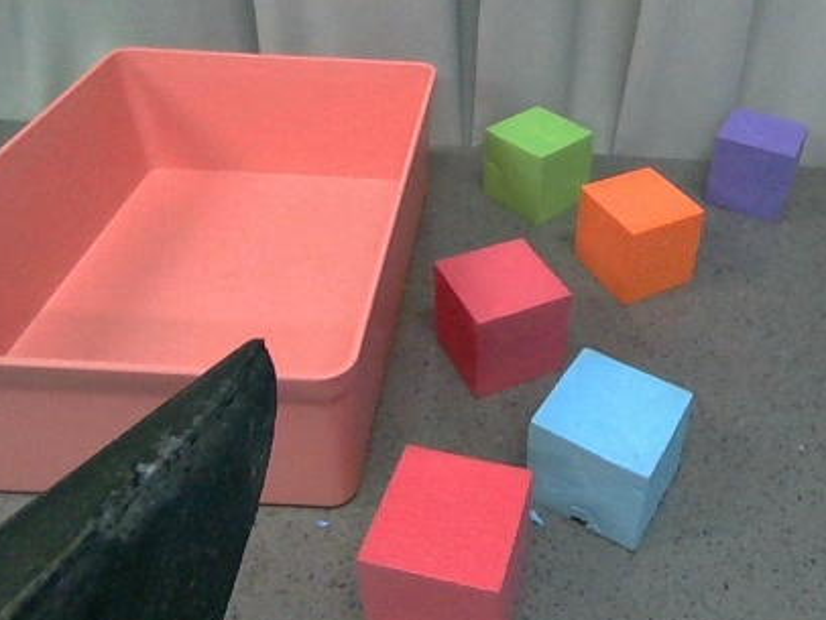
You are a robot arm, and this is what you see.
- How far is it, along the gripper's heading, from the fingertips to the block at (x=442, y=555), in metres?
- The approach-axis offset between the TCP and the block at (x=442, y=555) is 0.13 m.
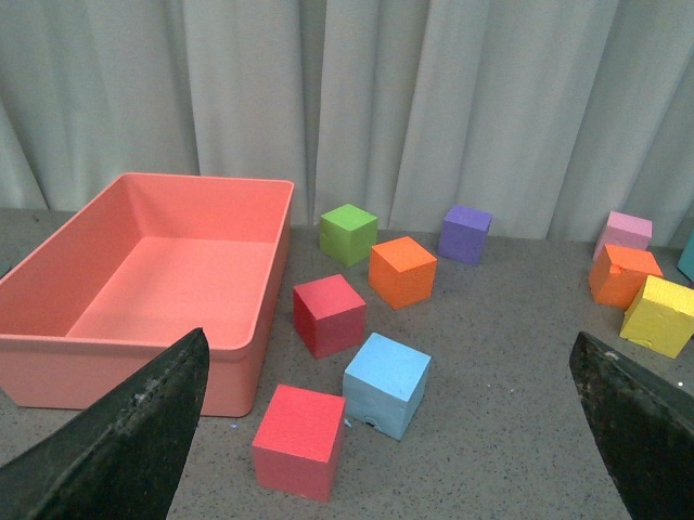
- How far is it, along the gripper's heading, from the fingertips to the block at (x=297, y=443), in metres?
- The approach-axis offset between the TCP and the block at (x=297, y=443) is 0.13 m.
